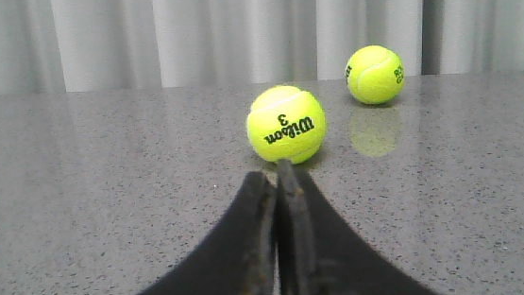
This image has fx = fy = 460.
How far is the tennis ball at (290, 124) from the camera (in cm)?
38.5
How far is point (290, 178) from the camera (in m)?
0.109
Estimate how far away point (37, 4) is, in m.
0.667
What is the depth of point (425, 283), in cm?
25.1
